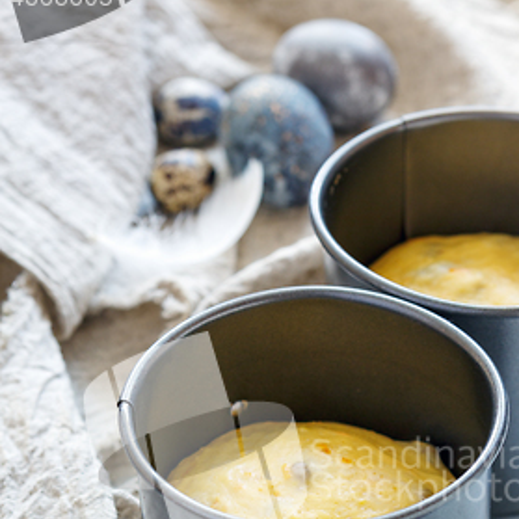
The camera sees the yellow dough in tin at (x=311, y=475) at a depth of 0.51 meters.
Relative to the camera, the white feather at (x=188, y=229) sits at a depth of 0.69 meters.
